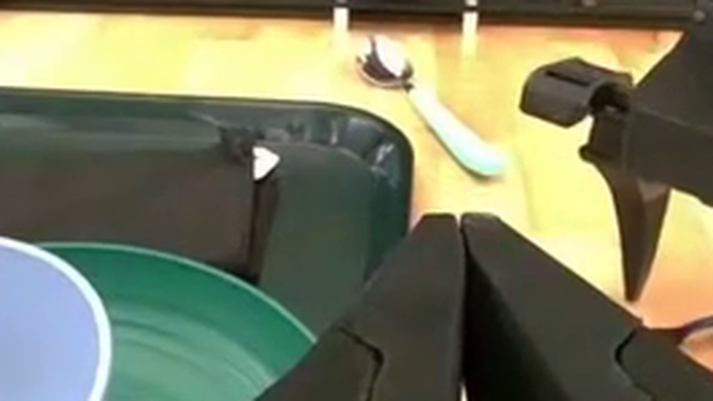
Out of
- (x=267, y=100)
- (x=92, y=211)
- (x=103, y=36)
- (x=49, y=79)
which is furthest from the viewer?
(x=103, y=36)

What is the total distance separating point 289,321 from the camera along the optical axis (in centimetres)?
35.7

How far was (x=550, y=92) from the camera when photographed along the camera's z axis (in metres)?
0.40

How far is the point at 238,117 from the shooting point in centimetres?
55.0

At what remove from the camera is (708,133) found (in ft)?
1.00

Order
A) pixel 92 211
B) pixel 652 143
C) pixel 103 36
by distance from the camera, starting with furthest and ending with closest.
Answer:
1. pixel 103 36
2. pixel 92 211
3. pixel 652 143

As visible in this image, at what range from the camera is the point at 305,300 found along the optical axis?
16.43 inches

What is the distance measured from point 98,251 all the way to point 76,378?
0.10 m

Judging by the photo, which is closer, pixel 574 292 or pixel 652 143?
pixel 574 292

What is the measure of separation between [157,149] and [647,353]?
1.604 feet

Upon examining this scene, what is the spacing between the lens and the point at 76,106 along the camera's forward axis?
0.56 meters

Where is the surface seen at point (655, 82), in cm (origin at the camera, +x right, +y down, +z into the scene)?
(11.6, -4.6, 33.3)

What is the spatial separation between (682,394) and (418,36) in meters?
0.66

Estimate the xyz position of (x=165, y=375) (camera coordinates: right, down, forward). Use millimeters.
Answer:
(-78, 70, 363)

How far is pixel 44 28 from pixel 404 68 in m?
0.31

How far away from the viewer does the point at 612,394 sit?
0.212ft

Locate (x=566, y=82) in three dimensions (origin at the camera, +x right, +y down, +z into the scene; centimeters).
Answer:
(9.7, -5.5, 40.1)

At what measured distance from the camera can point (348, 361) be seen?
70mm

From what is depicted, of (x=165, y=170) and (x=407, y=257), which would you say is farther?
(x=165, y=170)

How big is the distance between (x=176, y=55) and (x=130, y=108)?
0.12 meters

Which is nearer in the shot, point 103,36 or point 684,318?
point 684,318

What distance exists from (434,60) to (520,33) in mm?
97

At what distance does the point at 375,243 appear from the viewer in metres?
0.46
